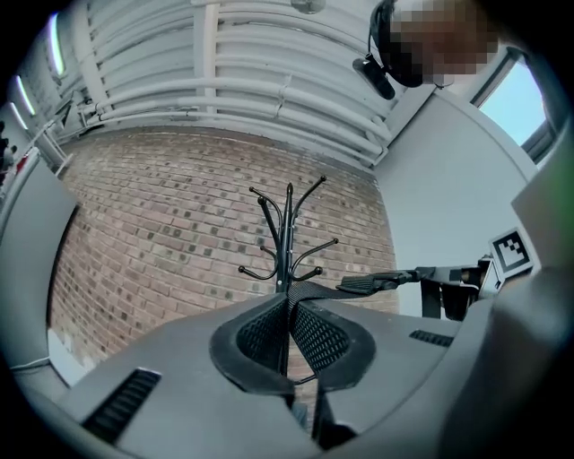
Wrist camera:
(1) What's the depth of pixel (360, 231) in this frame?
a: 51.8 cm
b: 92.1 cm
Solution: b: 92.1 cm
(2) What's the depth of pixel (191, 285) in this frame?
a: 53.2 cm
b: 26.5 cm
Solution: a: 53.2 cm
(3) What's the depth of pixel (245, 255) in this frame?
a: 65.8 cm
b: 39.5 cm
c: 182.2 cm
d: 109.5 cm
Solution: a: 65.8 cm
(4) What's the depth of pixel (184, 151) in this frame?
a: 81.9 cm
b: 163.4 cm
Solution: a: 81.9 cm
